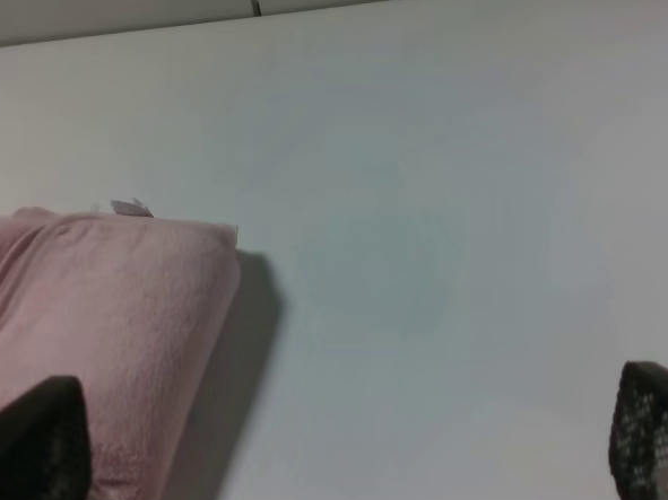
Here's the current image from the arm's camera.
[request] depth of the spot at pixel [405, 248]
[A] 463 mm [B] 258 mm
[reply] A
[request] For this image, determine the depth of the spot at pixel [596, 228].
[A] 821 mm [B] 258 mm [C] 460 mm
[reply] C
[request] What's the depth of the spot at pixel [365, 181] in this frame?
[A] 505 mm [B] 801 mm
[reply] A
